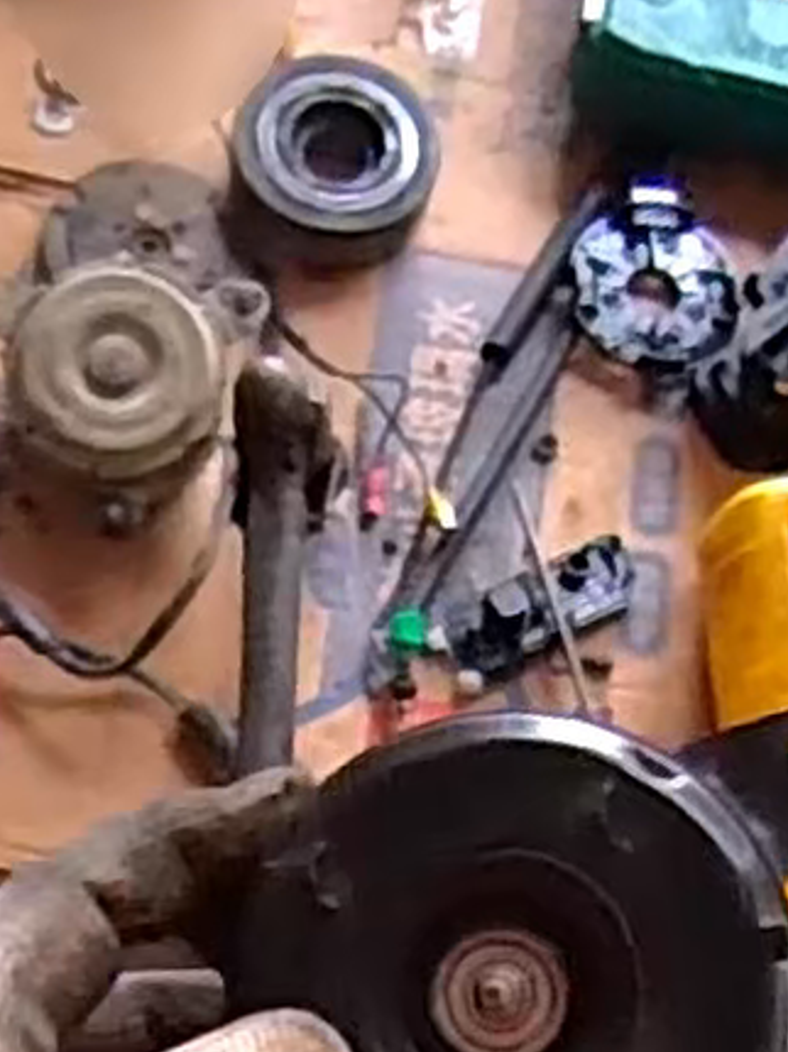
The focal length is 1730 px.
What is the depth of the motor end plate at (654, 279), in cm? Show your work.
Opposite edges: (595, 214), (707, 357)
Actual span ≈ 9.4 cm
Span in the image = √((707 - 595)² + (357 - 214)²) = 182 px
Depth = focal length · actual span / span in the image = 1730 · 9.4 / 182 = 89.4 cm
